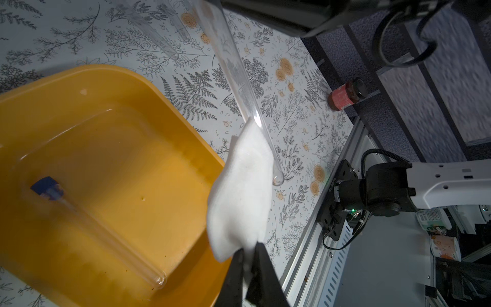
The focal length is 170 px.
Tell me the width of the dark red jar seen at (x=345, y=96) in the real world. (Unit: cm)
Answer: 5.6 cm.
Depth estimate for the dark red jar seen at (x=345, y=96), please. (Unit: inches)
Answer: 18.2 in.
